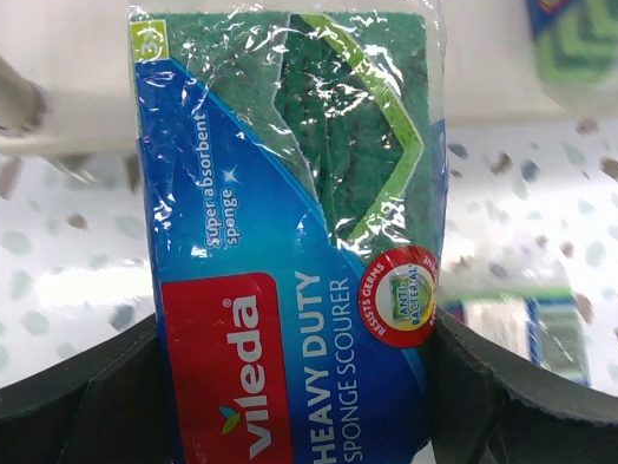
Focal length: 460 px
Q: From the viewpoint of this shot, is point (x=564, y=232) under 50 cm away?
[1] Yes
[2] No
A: 1
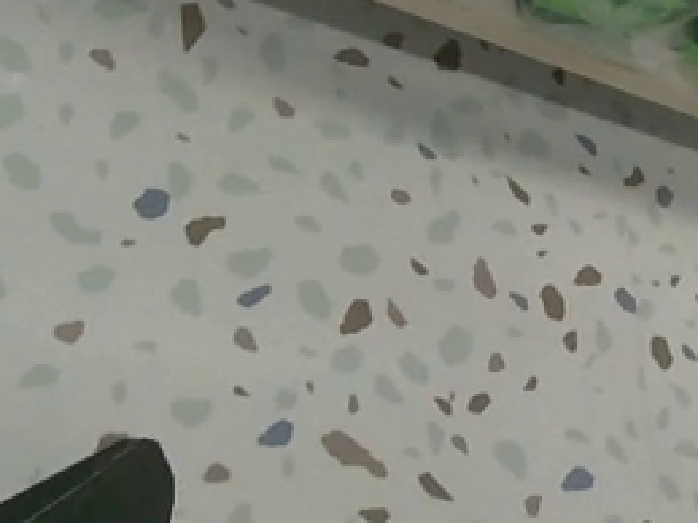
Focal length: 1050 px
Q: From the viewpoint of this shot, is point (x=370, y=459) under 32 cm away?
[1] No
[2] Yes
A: 1
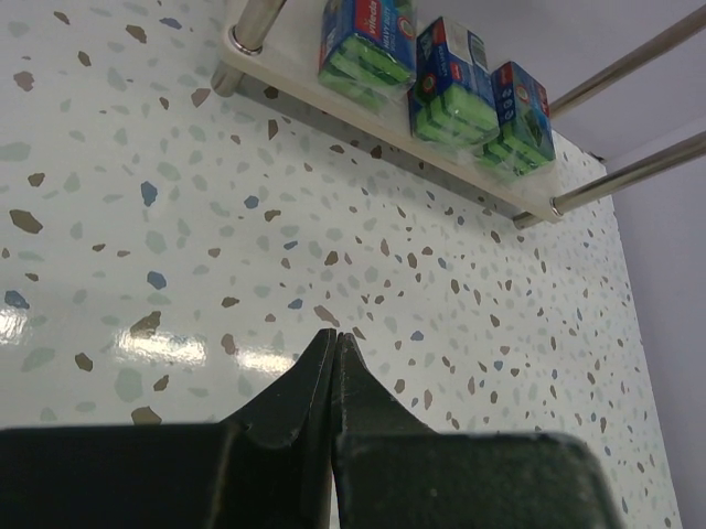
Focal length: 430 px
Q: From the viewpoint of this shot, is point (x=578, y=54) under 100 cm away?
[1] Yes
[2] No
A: 1
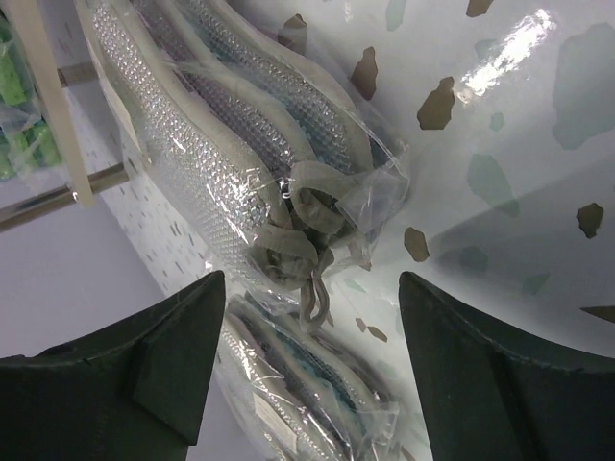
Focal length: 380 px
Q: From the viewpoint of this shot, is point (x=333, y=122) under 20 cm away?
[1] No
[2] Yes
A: 2
